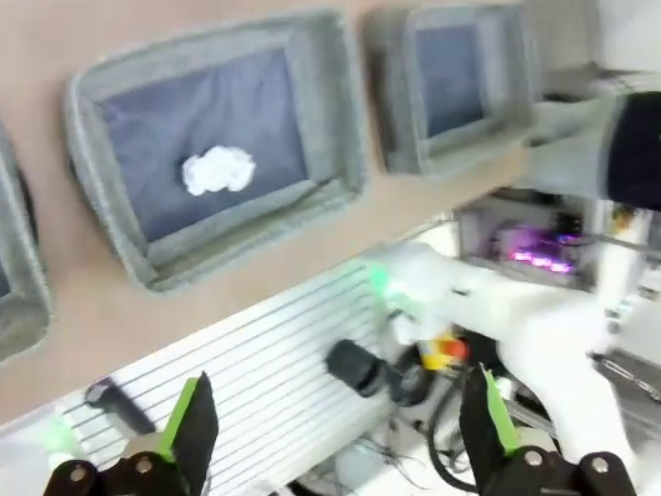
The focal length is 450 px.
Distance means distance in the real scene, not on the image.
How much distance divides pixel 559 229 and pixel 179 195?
1.69m

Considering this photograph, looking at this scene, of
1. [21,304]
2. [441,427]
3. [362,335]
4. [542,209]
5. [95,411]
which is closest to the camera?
[21,304]

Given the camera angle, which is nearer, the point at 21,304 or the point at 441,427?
the point at 21,304

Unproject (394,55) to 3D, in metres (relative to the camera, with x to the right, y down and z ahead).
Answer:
(0.077, -0.229, 0.503)

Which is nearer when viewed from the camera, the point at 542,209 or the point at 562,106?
the point at 562,106

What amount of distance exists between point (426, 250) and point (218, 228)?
0.50 m

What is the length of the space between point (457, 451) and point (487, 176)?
2.160 feet

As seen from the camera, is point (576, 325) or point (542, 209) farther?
point (542, 209)

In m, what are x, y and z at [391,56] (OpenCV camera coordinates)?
(0.074, -0.229, 0.509)

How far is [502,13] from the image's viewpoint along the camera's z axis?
0.62 meters

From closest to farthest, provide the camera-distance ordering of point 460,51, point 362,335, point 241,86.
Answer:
point 241,86, point 460,51, point 362,335

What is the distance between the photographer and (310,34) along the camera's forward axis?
46.5 cm

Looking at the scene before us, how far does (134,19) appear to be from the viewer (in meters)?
0.38

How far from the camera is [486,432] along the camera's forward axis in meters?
0.11

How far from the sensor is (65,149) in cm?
37.8

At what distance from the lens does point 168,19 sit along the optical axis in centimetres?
40.0

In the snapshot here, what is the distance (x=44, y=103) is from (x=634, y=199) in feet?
4.65

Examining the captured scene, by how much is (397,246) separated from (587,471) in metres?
0.80

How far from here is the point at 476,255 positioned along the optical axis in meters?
2.34

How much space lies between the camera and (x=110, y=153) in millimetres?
398

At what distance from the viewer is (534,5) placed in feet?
6.65

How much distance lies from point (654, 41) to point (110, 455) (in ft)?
11.05

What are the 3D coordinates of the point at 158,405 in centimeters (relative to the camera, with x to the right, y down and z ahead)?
(-27.6, 25.2, 66.2)
